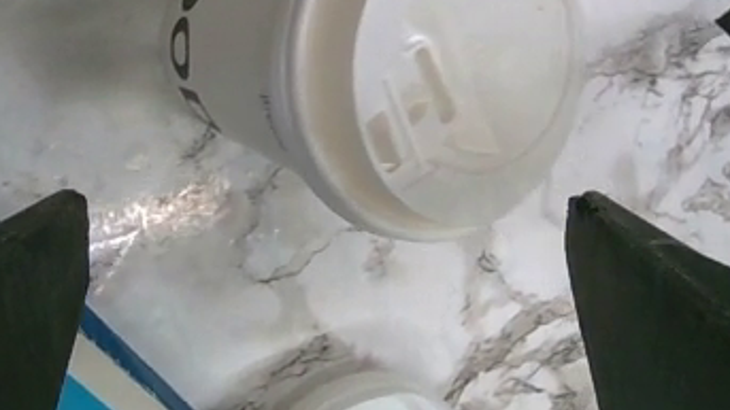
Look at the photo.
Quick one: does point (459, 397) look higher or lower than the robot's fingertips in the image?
lower

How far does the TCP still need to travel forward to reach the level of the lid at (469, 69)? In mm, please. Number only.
53

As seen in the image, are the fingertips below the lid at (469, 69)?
yes

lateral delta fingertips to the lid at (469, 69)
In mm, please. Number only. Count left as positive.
-32

